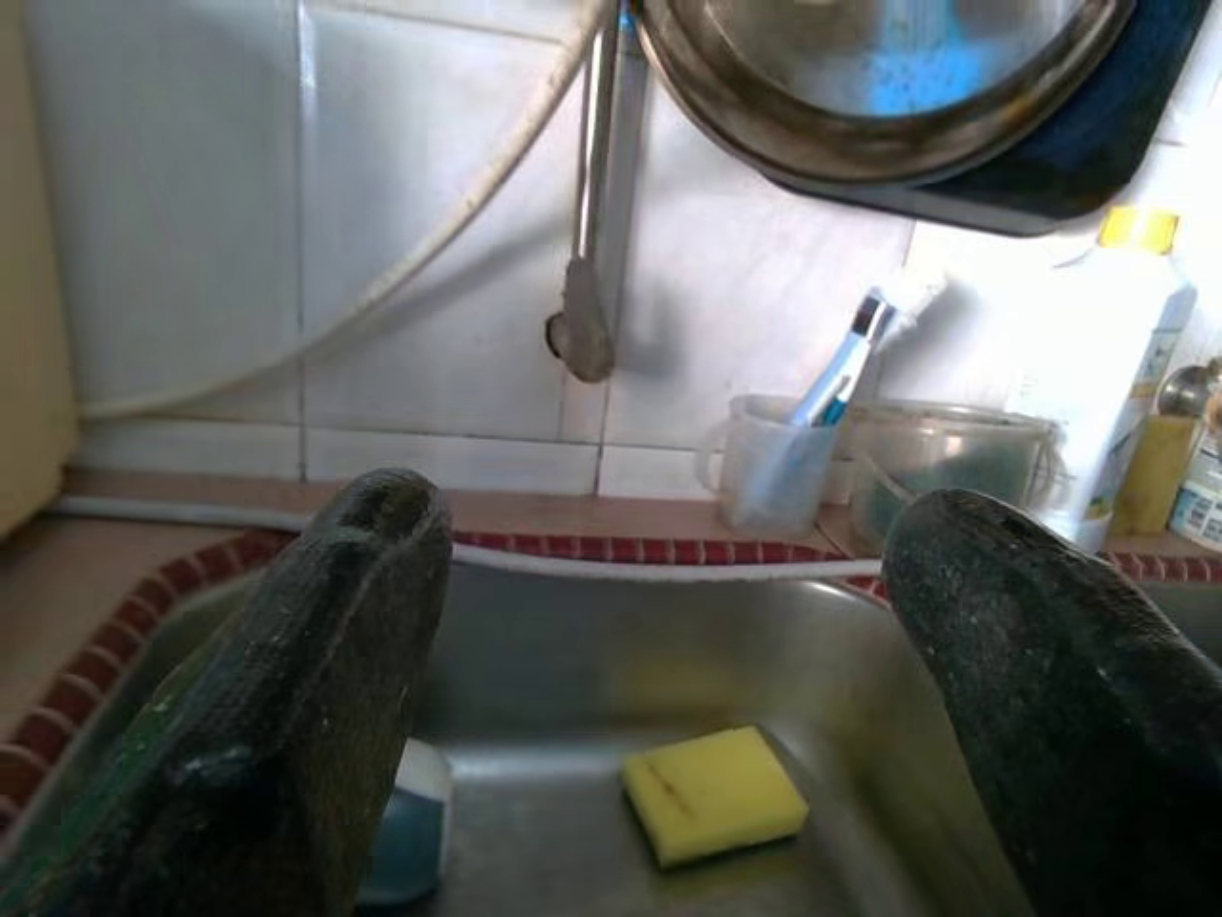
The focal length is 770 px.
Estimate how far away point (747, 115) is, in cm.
41.7
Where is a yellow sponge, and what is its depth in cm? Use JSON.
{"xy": [711, 793], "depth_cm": 45.3}
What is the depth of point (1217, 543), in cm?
56.6
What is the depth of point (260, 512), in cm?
42.0
